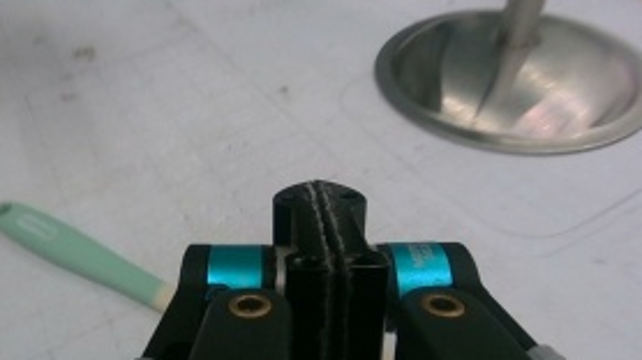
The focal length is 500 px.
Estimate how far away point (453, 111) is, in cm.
25.5
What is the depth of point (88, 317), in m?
0.196
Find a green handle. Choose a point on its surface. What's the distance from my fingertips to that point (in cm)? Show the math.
Where the fingertips would meet: at (302, 236), depth ~ 11.2 cm
Green handle: at (26, 225), depth ~ 22.8 cm
Ahead = object depth - fingertip depth = 22.8 - 11.2 = 11.6 cm
Right of the fingertips ~ -11.6 cm
Down from the fingertips ~ 0.2 cm
Distance = sqrt(ahead**2 + right**2 + down**2) = sqrt(11.6**2 + (-11.6)**2 + 0.2**2) = 16.4 cm
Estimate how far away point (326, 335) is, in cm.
7.6
